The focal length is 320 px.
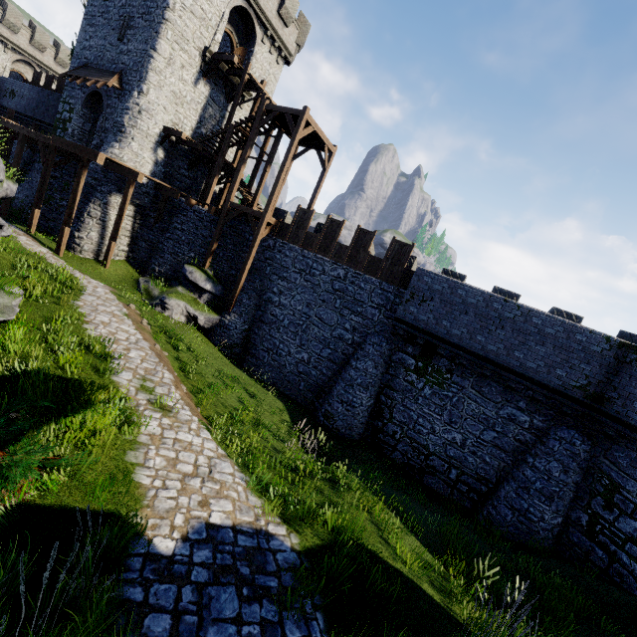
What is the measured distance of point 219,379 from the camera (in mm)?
13656

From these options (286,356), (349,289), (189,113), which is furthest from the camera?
(189,113)

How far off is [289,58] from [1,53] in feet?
100

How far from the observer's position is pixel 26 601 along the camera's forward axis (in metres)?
3.52

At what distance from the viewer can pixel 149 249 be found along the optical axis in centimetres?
2119

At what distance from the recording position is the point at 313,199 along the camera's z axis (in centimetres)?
2102

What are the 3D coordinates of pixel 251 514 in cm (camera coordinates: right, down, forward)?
(-127, 369, 602)

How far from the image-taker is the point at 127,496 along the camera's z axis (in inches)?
205

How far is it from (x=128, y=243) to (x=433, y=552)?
23.0 meters

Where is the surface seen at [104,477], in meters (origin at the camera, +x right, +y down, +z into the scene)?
(-3.61, 2.68, 5.37)

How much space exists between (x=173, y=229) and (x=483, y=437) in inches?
826

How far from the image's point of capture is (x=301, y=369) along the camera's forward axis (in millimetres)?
17812

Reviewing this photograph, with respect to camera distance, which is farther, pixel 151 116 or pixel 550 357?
pixel 151 116

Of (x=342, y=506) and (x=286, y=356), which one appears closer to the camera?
(x=342, y=506)

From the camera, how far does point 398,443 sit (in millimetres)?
15312

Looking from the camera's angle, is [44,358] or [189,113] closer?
[44,358]

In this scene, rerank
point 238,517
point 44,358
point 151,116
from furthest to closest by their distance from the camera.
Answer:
point 151,116 → point 44,358 → point 238,517

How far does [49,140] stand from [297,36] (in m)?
20.4

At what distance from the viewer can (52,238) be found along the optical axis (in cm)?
1936

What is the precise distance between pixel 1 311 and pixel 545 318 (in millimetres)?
17699

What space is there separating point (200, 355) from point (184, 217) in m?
10.4

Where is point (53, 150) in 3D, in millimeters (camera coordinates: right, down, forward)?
(-15329, -9692, 18406)

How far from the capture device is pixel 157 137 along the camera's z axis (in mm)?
20500
